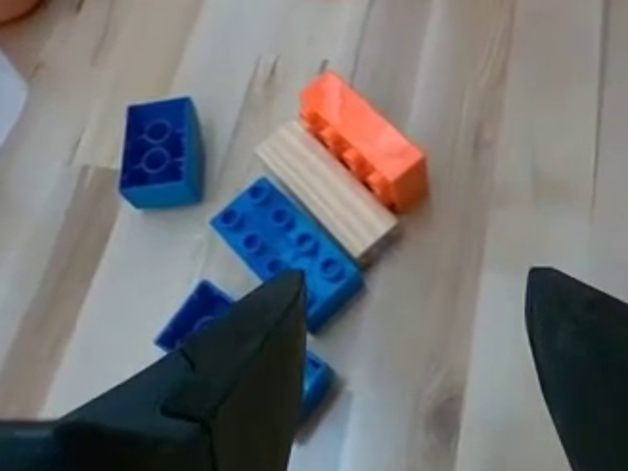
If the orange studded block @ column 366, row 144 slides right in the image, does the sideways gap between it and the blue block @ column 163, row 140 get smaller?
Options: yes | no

no

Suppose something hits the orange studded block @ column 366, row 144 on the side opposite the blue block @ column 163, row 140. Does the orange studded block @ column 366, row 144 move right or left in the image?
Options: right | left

left

